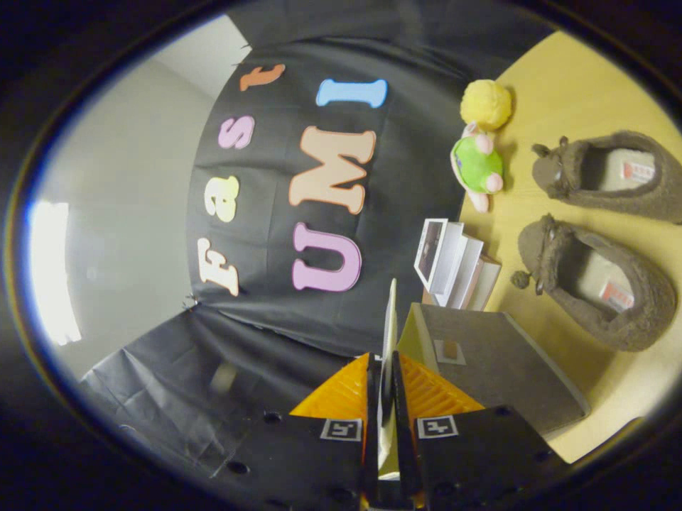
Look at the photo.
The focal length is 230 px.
the spot at pixel x=271, y=125 distance from viewpoint - 86.8 centimeters
the spot at pixel x=481, y=167 depth estimate - 37.3 centimeters
depth at the spot at pixel x=305, y=144 - 85.9 centimeters
sensor-to-spot at pixel x=253, y=243 distance - 104.8 centimeters
distance camera to the spot at pixel x=545, y=201 - 24.3 centimeters
the spot at pixel x=244, y=319 z distance from camera - 114.9 centimeters
the spot at pixel x=522, y=267 camera range - 29.2 centimeters
estimated 3D distance, the spot at pixel x=305, y=144 to the spot at pixel x=522, y=267 - 90.8 centimeters
